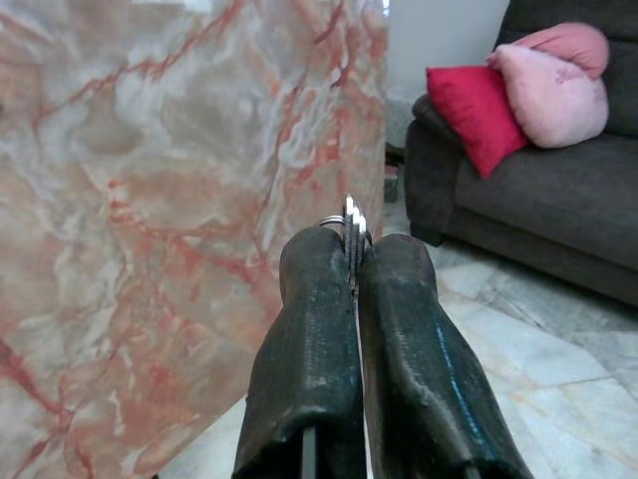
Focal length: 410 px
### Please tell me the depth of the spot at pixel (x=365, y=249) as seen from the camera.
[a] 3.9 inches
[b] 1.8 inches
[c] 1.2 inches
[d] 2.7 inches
[a] 3.9 inches

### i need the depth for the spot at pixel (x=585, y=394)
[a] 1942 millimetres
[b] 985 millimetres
[b] 985 millimetres

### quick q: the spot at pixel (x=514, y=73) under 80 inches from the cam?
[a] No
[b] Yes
[b] Yes

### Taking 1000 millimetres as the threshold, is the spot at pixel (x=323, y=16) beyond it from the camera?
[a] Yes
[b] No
[b] No

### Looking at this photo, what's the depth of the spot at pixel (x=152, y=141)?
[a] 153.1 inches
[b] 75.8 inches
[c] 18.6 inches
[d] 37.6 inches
[c] 18.6 inches

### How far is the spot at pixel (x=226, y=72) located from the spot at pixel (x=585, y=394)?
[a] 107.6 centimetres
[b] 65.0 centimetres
[a] 107.6 centimetres

